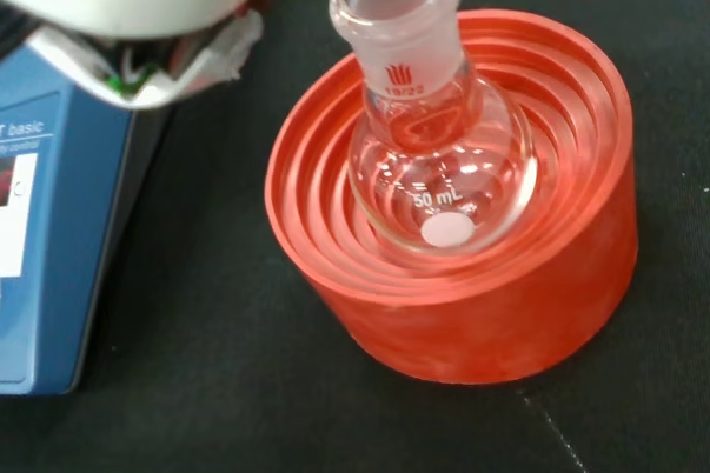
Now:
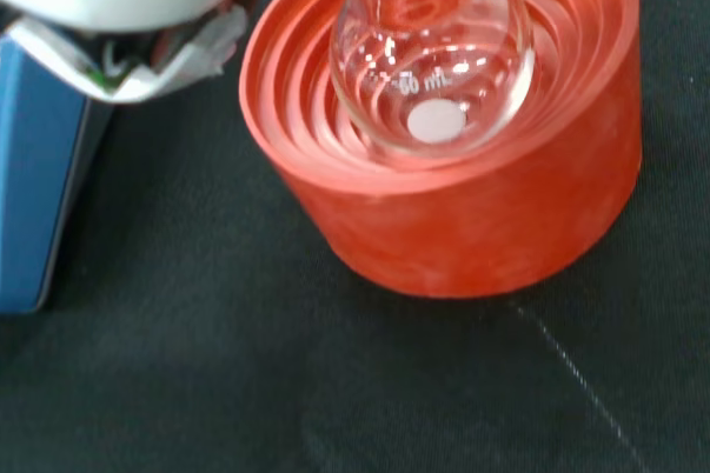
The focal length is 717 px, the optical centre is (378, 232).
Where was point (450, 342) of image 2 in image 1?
[461, 429]
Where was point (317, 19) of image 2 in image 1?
[334, 122]
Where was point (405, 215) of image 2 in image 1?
[419, 322]
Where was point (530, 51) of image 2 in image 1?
[532, 159]
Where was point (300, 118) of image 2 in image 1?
[320, 216]
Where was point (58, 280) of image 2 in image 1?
[88, 357]
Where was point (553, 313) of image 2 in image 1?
[558, 403]
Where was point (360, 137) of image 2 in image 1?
[376, 236]
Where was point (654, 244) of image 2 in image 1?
[650, 337]
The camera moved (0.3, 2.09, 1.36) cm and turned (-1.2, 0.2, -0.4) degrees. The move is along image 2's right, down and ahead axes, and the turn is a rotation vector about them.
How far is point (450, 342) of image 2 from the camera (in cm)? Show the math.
Same point in image 1: (461, 429)
Lens distortion: small
Corrected for the turn = (461, 429) rotated by (1.2, -0.2, 0.4) degrees = (457, 413)
Disparity in y = 413 − 342 = 71 px
Pixels from centre = 413 − 232 = 181 px
Depth = (focal length × move down − pixels from centre × move ahead) / disparity = (717 × 2.09 − 181 × 1.36) / 71 = (1498.53 − 246.16) / 71 = 1252.37 / 71 = 17.6 cm
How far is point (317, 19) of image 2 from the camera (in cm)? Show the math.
Same point in image 1: (334, 122)
Lens distortion: small
Corrected for the turn = (334, 122) rotated by (1.2, -0.2, 0.4) degrees = (332, 106)
Disparity in y = 106 − 19 = 87 px
Pixels from centre = 106 − 232 = -126 px
Depth = (focal length × move down − pixels from centre × move ahead) / disparity = (717 × 2.09 − (-126) × 1.36) / 87 = (1498.53 − (-171.36)) / 87 = 1669.89 / 87 = 19.2 cm
